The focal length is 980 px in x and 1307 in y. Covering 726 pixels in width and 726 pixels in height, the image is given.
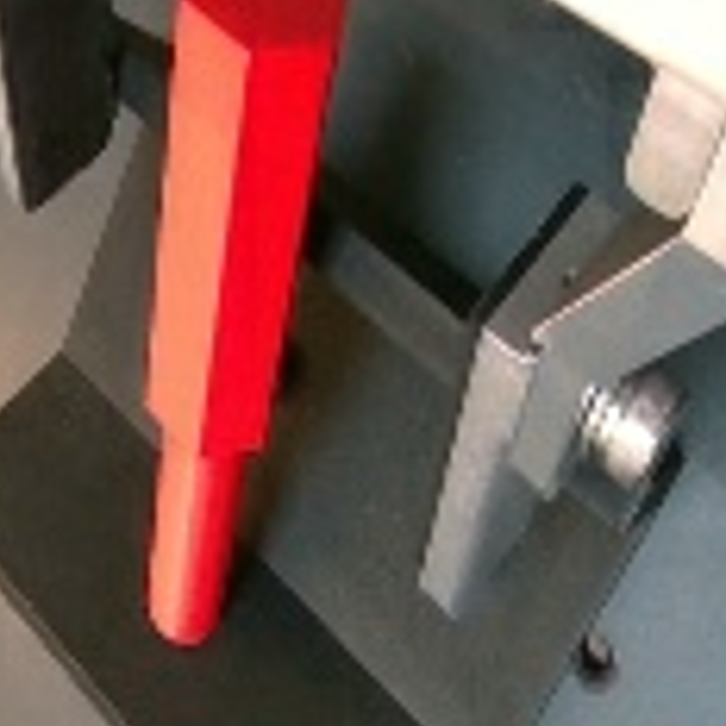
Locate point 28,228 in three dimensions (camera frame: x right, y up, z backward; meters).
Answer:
(-0.082, 0.025, -0.234)

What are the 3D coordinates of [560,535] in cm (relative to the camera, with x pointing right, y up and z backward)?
(3.4, -2.3, -18.0)

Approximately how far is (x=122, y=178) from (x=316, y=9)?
101 millimetres

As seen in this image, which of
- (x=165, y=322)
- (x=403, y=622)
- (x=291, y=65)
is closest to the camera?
(x=291, y=65)

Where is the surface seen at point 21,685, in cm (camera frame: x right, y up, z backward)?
(-8.7, -6.1, -23.4)

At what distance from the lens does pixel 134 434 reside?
0.213 m

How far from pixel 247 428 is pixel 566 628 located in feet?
0.215

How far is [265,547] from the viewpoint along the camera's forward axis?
201 millimetres

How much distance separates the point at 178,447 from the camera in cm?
16.3

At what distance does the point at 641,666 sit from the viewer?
18.1 cm

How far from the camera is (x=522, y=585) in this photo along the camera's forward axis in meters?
0.182

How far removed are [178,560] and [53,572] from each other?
1.33 inches

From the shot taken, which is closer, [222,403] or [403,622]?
[222,403]

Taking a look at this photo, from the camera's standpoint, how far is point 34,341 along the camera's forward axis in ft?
0.767

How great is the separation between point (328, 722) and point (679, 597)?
65 millimetres

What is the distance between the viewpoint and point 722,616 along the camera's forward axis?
177 mm

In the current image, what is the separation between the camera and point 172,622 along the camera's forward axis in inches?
7.24

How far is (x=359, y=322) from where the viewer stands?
0.637 feet

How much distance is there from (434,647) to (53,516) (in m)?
0.081

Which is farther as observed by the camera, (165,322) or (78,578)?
(78,578)

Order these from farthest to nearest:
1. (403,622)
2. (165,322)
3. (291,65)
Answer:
(403,622)
(165,322)
(291,65)
